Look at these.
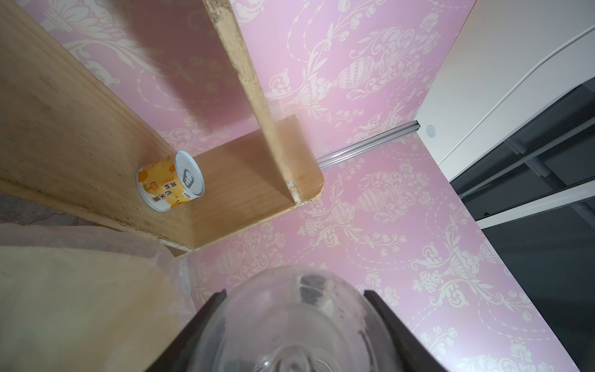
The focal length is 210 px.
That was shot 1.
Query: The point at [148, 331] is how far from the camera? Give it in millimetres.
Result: 198
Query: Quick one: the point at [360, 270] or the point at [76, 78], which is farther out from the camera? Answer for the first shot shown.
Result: point at [360, 270]
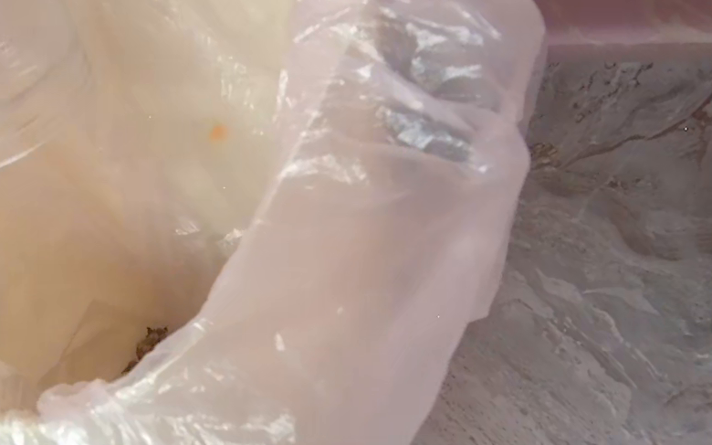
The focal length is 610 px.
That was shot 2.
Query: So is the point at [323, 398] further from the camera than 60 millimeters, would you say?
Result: Yes
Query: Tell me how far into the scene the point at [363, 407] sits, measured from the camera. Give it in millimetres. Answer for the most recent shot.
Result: 143
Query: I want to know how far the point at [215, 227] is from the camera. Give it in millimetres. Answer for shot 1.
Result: 391
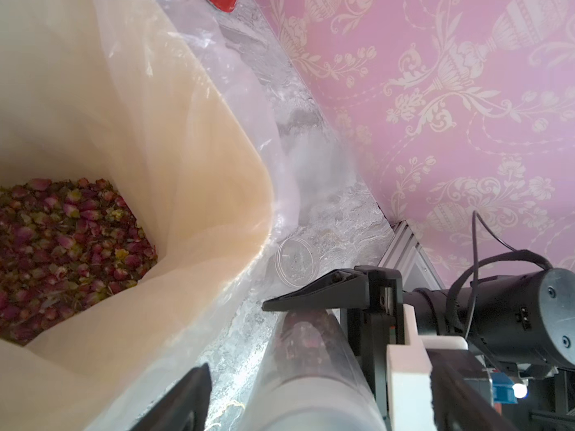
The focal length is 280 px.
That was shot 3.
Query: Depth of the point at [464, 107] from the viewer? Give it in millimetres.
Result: 525
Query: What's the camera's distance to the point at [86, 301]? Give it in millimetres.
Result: 304
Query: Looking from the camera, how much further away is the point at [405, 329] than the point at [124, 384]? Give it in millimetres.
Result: 64
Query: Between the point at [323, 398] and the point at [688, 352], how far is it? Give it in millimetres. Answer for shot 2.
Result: 332
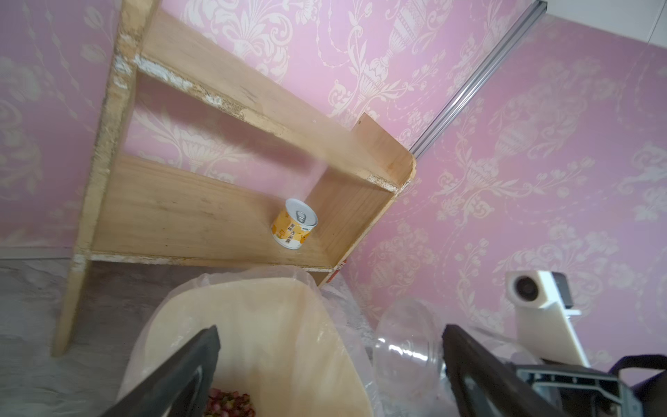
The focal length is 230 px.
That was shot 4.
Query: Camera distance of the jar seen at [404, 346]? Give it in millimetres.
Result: 148
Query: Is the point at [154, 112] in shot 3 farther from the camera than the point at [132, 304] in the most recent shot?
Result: No
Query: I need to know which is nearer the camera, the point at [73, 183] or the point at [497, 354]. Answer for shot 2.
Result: point at [73, 183]
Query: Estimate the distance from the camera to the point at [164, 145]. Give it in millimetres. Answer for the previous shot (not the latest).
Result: 207
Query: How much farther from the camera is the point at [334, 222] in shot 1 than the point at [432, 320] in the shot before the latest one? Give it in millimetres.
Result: 535
